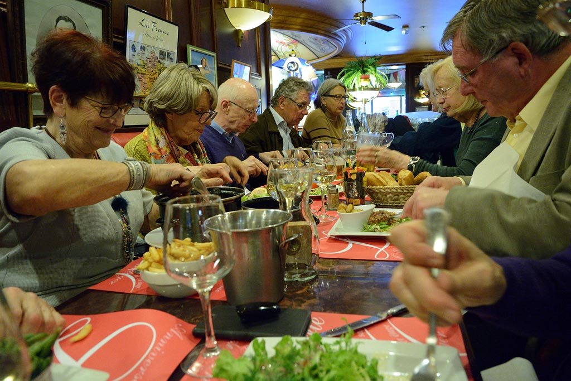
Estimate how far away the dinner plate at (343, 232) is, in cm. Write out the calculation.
Edge pixels: (327, 234), (401, 210)
True size ≈ 28.8 cm
Size in pixels = √((401 − 327)² + (234 − 210)²) = 78 px
Focal length ≈ 390 px
Distance = focal length × true size / size in pixels = 390 × 28.8 / 78 = 144.0 cm
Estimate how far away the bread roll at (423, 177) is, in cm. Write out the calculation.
Edge pixels: (414, 183), (429, 172)
True size ≈ 10.0 cm
Size in pixels = √((429 − 414)² + (183 − 172)²) = 19 px
Distance = focal length × true size / size in pixels = 390 × 10.0 / 19 = 205.3 cm
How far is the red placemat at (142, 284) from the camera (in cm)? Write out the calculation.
Edge pixels: (89, 287), (226, 299)
True size ≈ 38.8 cm
Size in pixels = √((226 − 89)² + (299 − 287)²) = 138 px
Distance = focal length × true size / size in pixels = 390 × 38.8 / 138 = 109.7 cm
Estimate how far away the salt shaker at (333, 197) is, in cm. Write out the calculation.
Edge pixels: (333, 184), (332, 210)
True size ≈ 13.9 cm
Size in pixels = √((333 − 332)² + (210 − 184)²) = 26 px
Distance = focal length × true size / size in pixels = 390 × 13.9 / 26 = 208.5 cm
